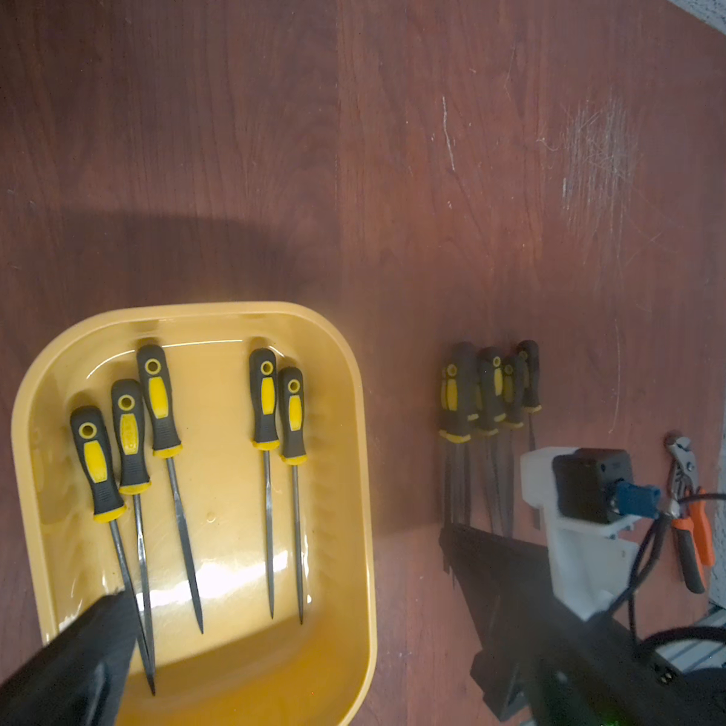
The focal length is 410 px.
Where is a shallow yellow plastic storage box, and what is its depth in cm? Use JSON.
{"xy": [261, 669], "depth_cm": 27.5}
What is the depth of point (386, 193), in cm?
30.5
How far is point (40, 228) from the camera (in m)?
0.218
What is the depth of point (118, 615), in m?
0.089
